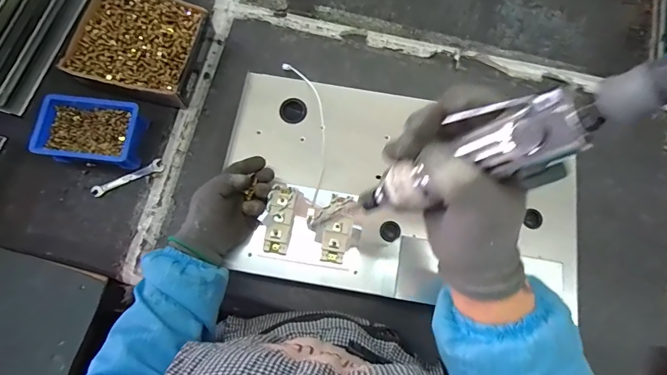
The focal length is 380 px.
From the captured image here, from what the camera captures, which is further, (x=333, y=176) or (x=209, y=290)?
(x=333, y=176)

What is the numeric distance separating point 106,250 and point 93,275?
4.4 cm

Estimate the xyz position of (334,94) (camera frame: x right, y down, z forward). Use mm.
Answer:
(2, -140, 566)

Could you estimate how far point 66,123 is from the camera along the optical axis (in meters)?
0.612

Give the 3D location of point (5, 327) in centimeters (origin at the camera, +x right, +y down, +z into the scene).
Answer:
(-51.6, 21.9, 59.2)

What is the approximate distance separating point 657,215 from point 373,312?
496 mm

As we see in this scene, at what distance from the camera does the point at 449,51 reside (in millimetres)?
685

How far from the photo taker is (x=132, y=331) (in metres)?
0.397

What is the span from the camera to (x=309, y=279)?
0.553m

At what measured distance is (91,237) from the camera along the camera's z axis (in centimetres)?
60.5

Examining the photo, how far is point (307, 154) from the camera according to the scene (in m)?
0.573

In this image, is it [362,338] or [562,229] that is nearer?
[362,338]

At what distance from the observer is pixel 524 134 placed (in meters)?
0.214

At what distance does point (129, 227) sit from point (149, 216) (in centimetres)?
3.4

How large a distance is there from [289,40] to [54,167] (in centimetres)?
45.1

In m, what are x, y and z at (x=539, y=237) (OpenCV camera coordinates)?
(0.311, 0.076, 0.568)

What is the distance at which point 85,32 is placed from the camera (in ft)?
2.056

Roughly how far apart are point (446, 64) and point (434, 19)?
3.65 inches

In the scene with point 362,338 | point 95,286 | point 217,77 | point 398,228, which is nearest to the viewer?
point 362,338

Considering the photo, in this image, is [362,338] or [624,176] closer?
[362,338]

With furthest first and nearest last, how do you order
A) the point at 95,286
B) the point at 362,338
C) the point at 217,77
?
the point at 217,77 > the point at 95,286 > the point at 362,338

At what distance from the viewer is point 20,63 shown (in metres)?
0.626

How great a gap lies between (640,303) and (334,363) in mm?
551
